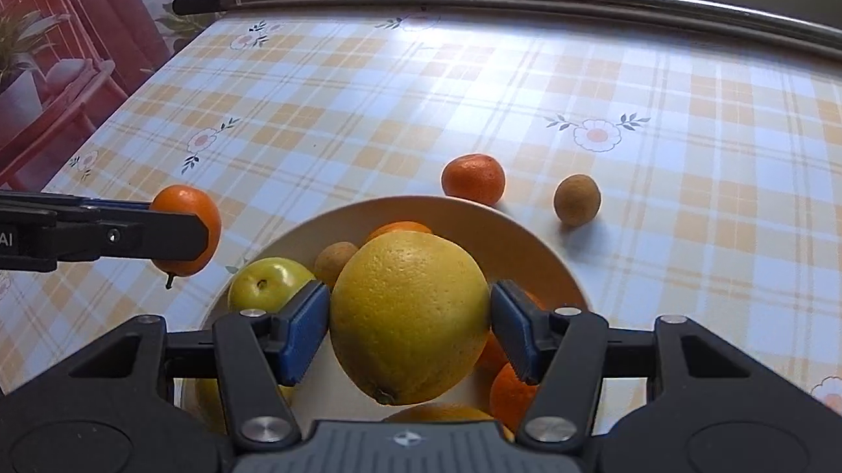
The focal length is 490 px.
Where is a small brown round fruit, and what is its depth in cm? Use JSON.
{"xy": [577, 201], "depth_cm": 23.8}
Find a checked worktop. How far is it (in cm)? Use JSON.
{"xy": [703, 197], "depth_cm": 23.7}
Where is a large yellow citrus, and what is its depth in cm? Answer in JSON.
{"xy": [411, 314], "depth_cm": 12.1}
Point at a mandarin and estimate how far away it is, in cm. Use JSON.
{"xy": [474, 179], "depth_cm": 25.7}
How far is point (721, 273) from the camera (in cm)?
20.3
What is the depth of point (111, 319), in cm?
27.8
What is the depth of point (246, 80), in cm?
45.2
